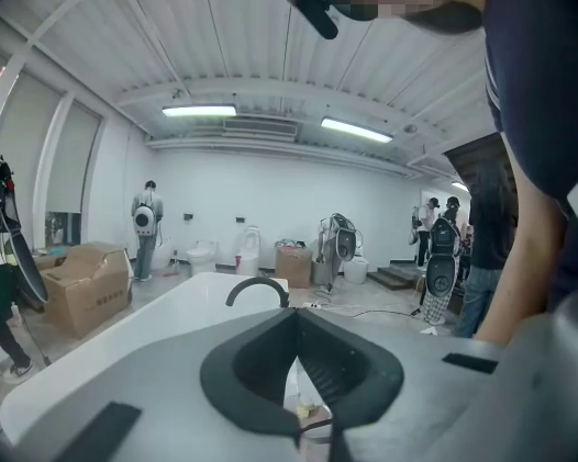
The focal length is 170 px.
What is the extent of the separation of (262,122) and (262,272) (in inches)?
117.40

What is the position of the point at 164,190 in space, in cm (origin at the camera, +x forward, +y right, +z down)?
(345.5, -301.2, -96.6)

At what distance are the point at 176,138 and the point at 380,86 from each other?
3898 millimetres

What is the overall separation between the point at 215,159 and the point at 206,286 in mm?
3262

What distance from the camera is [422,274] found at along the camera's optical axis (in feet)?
9.896

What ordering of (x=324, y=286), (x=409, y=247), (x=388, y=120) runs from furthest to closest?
(x=409, y=247) → (x=324, y=286) → (x=388, y=120)

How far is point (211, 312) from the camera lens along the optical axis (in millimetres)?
1177

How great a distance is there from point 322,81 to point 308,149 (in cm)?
146.1

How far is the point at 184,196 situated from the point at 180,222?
0.593m

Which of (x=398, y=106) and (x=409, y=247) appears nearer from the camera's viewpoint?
(x=398, y=106)

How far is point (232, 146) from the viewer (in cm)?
320.8

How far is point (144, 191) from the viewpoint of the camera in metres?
2.155

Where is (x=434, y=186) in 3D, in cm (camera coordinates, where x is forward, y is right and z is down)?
(400.8, 447.3, -138.5)

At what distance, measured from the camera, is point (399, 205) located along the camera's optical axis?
3.950 m

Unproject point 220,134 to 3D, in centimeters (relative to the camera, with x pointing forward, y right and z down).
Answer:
(306.3, -144.9, -201.2)

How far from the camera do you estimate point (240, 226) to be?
3.646m

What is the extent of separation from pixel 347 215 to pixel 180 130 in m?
4.428

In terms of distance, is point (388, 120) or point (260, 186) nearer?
point (388, 120)

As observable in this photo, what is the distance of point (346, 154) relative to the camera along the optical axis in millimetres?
3316

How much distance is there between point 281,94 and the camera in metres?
1.901

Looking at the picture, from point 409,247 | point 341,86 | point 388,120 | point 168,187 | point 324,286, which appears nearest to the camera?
point 341,86

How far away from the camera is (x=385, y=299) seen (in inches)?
100.10

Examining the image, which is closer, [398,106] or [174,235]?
[398,106]
